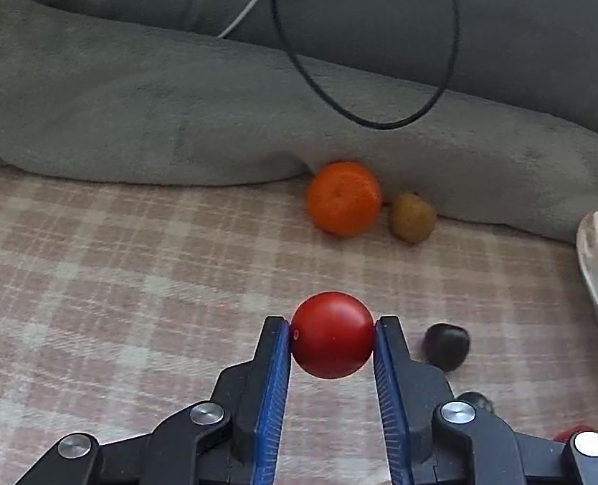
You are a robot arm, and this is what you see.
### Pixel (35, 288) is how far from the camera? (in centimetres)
Roughly 18.7 cm

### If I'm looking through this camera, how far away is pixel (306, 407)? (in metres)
Roughly 0.182 m

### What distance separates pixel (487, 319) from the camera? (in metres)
Roughly 0.235 m

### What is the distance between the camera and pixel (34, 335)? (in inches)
Roughly 6.7 in

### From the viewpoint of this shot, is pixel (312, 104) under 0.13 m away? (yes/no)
No

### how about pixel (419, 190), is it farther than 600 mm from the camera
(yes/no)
No

